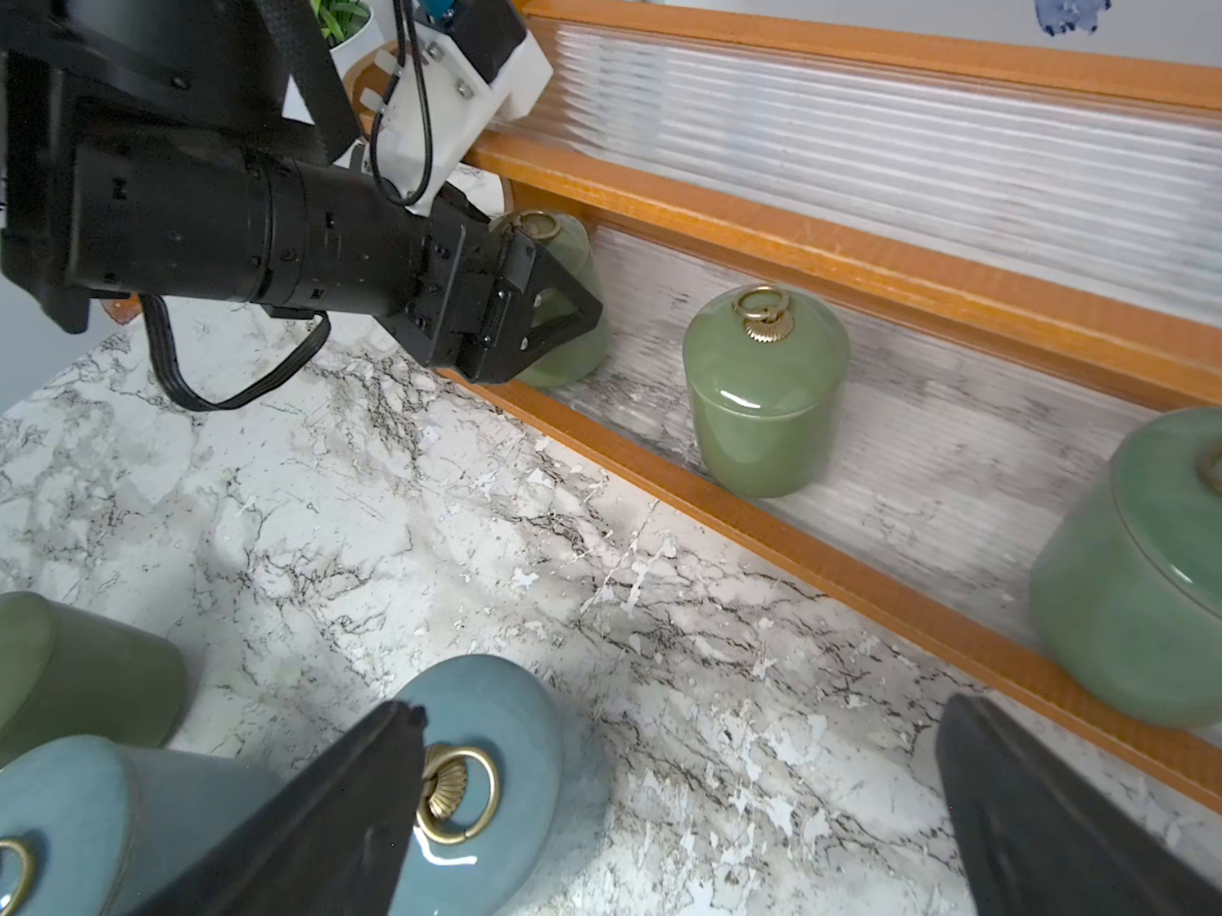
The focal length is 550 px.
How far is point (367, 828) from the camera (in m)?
0.082
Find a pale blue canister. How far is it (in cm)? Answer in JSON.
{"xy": [502, 723], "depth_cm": 18.2}
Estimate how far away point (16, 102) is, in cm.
14.9
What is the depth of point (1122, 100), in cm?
20.5
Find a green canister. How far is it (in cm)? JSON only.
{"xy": [764, 337], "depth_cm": 23.4}
